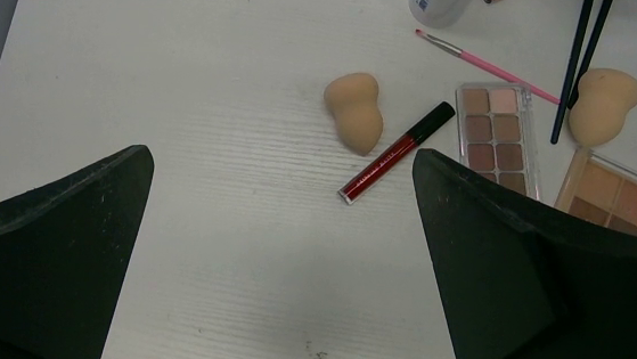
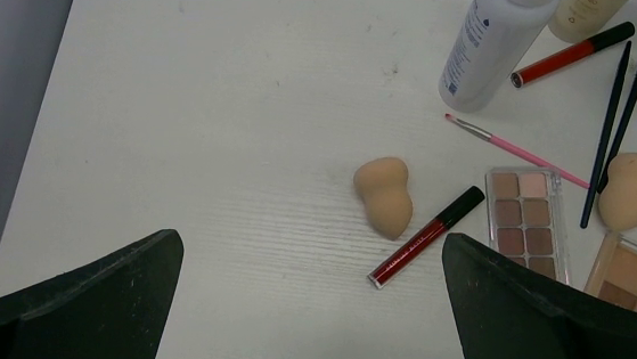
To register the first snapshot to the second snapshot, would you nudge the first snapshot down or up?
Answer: down
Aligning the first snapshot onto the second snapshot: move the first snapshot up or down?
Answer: down
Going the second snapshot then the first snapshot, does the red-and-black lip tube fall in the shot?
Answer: no
